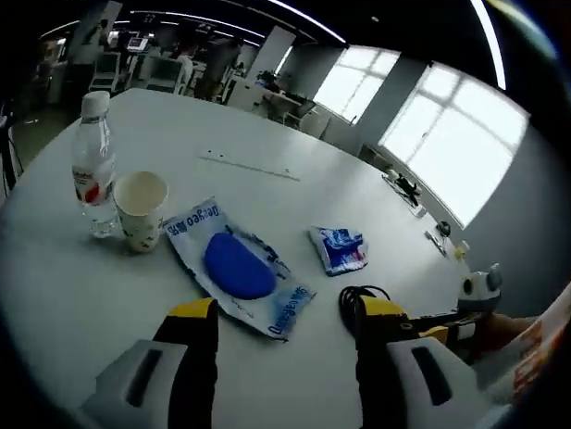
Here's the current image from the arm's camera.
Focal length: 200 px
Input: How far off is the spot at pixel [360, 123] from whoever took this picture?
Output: The camera is 2923 mm from the spot at pixel [360, 123].
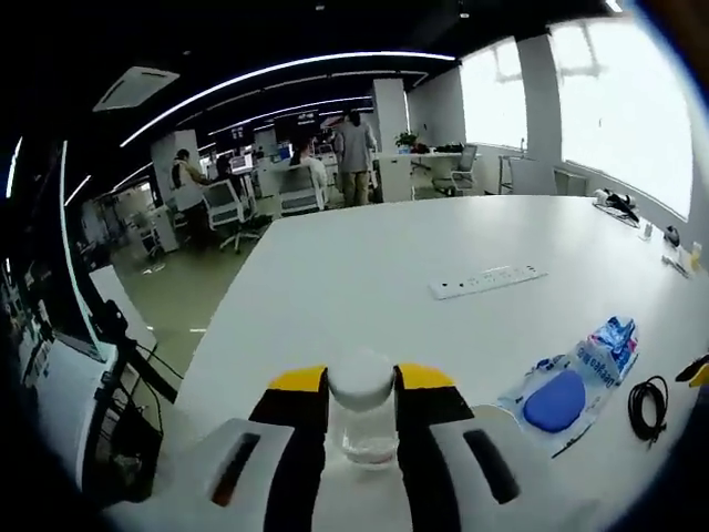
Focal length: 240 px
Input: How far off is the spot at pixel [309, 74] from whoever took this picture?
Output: The camera is 3666 mm from the spot at pixel [309, 74].
